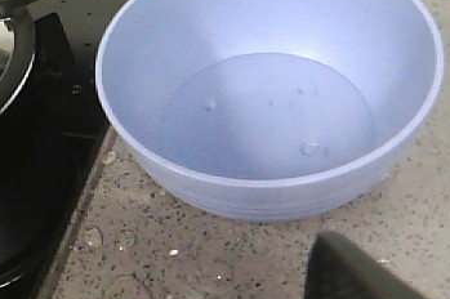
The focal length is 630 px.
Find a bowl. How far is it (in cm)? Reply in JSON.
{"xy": [268, 77], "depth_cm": 34.5}
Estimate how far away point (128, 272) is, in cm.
29.5
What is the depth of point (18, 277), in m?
0.298
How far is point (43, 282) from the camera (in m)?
0.298
